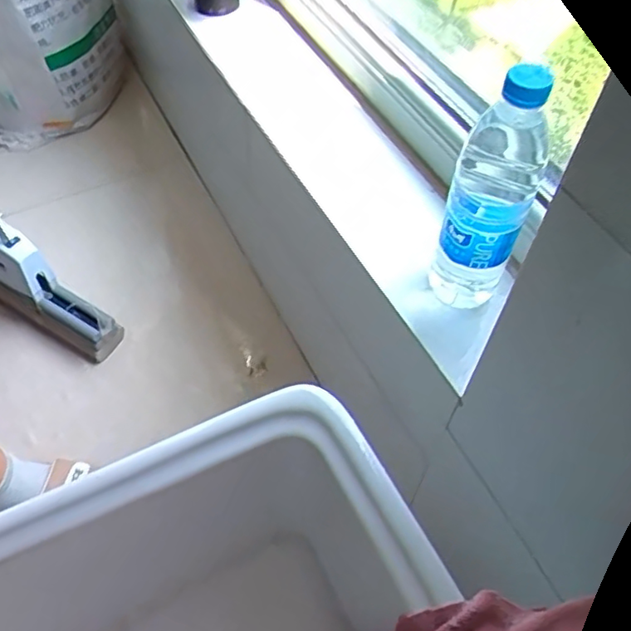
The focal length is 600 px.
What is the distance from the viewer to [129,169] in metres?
1.271

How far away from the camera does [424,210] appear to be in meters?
0.672

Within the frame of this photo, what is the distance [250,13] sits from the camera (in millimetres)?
899

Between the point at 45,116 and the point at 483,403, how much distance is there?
1.041 m

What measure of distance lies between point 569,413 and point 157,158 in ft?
3.397

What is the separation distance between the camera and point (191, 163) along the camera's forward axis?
1166 mm

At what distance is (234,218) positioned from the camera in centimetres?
102.1

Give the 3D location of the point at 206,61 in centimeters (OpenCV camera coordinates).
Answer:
(-15.2, -35.2, 83.2)

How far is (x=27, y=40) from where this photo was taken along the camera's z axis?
1065mm

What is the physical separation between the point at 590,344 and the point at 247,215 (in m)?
0.630

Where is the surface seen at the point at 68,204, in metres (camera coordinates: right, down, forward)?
(-0.539, -0.242, 1.307)

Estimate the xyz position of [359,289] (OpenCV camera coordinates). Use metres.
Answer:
(0.046, -0.027, 0.615)

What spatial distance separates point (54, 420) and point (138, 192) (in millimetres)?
583

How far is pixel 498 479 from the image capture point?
0.525 meters

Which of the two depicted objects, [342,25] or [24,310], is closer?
[342,25]

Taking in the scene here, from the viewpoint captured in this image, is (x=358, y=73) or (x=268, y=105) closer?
(x=358, y=73)

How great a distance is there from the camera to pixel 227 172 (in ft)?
3.142

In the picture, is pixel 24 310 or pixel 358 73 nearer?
pixel 358 73

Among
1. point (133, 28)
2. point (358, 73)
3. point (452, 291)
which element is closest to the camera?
point (452, 291)

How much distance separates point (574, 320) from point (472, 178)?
0.499 feet

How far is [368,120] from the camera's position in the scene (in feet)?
2.373

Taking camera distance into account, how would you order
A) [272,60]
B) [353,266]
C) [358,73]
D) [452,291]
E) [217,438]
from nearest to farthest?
[217,438] → [452,291] → [353,266] → [358,73] → [272,60]

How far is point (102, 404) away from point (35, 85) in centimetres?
64.8
